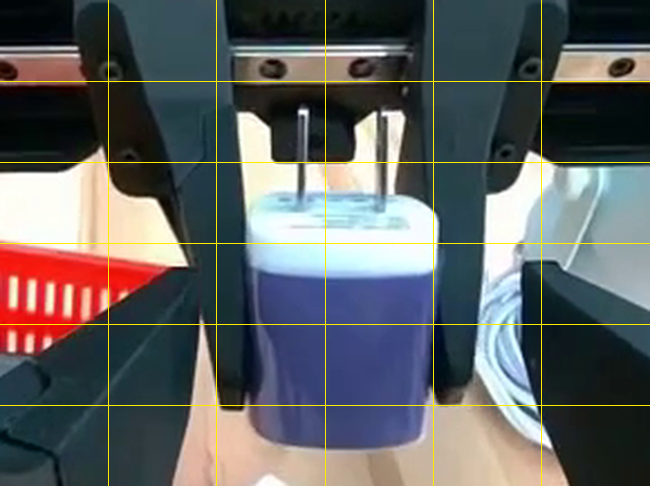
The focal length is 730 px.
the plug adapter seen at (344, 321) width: 2.6 cm.
